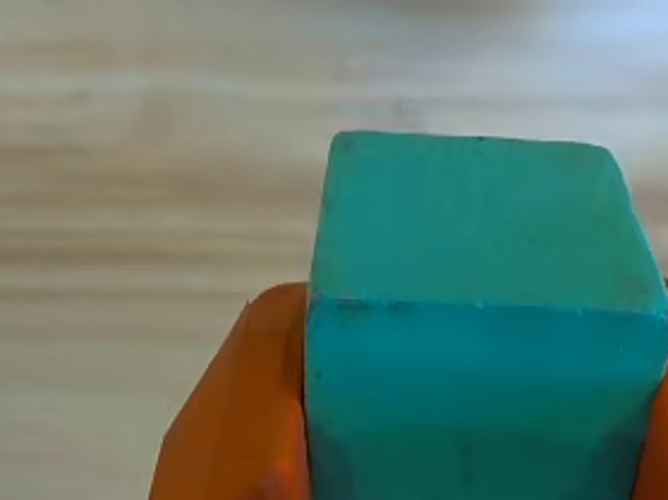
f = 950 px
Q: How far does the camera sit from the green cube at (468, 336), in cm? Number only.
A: 10.5
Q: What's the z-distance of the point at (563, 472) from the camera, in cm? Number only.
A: 11.4
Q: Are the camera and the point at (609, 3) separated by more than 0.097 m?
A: Yes
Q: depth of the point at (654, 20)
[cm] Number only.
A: 19.5
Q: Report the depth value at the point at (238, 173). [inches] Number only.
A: 9.0
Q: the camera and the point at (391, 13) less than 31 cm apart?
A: Yes
